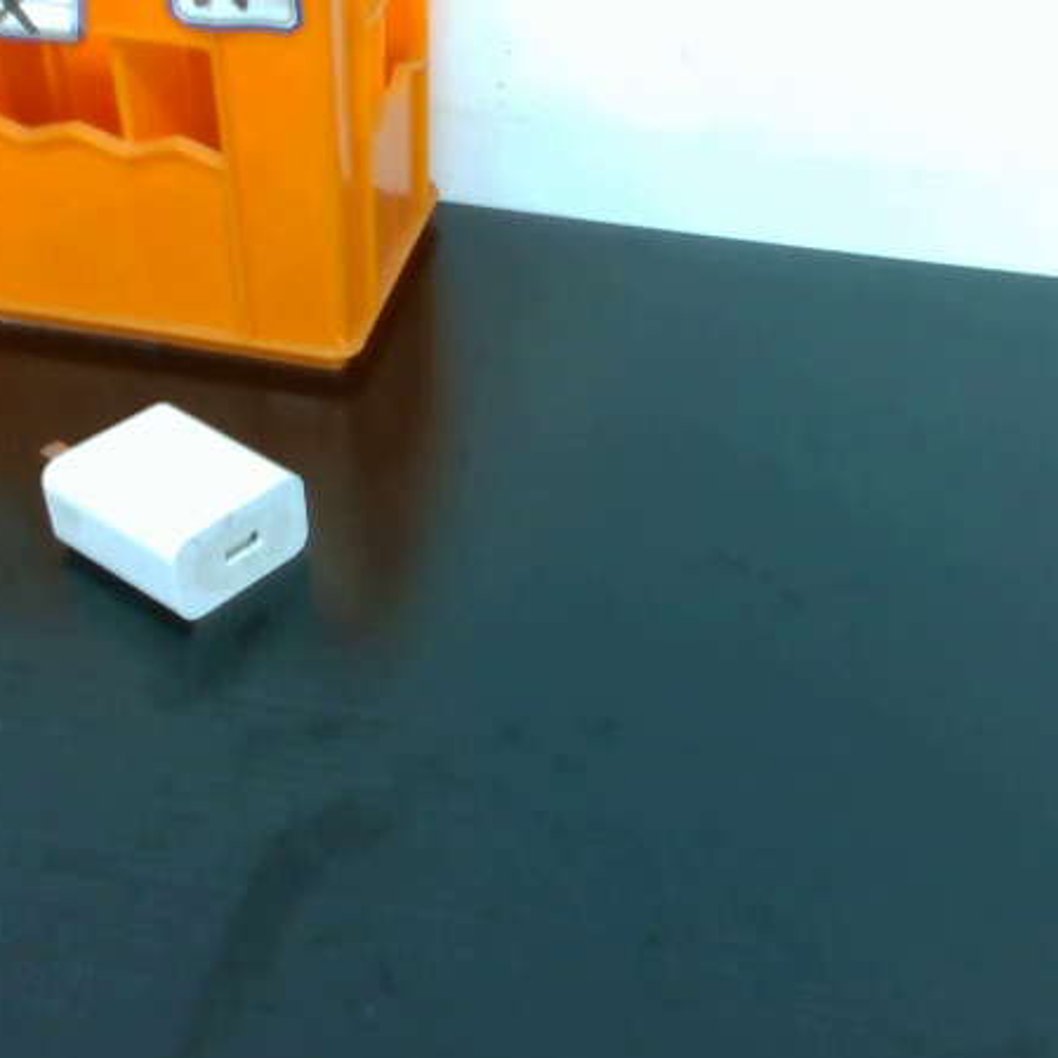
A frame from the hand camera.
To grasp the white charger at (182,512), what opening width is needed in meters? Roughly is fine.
0.06 m.
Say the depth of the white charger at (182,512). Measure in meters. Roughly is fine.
0.39 m.
